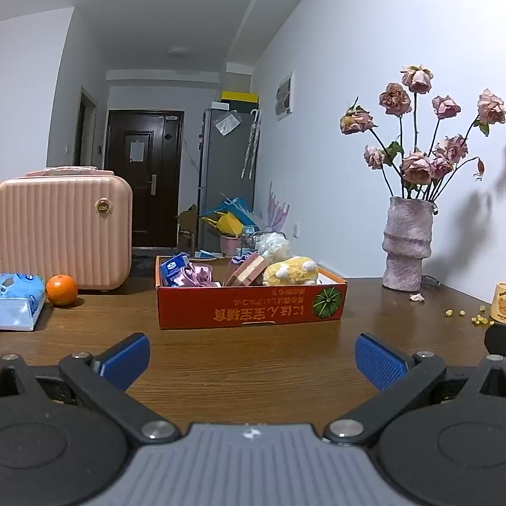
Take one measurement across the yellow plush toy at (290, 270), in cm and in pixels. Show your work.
Actual size ≈ 9.3 cm
Opposite edges: (264, 272), (317, 270)
Size in the image = √((317 - 264)² + (272 - 270)²) = 53 px
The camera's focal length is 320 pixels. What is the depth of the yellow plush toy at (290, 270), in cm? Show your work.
Distance from the camera = focal length × actual size / size in the image = 320 × 9.3 / 53 = 56.2 cm
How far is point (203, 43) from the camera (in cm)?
321.2
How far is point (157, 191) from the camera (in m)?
4.730
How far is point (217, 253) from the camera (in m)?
3.226
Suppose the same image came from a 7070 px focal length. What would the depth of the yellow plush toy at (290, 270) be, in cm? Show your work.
Distance from the camera = focal length × actual size / size in the image = 7070 × 9.3 / 53 = 1240.6 cm
